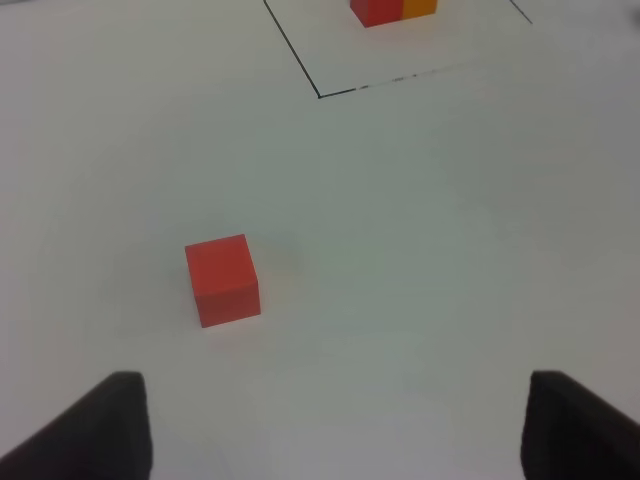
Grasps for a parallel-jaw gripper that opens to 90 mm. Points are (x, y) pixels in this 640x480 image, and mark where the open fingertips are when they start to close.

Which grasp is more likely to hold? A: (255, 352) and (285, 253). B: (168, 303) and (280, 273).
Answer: B

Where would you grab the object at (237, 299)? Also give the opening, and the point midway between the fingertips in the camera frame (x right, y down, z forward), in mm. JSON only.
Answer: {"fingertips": [[178, 300], [270, 278]], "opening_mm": 62, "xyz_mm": [-67, 31, 410]}

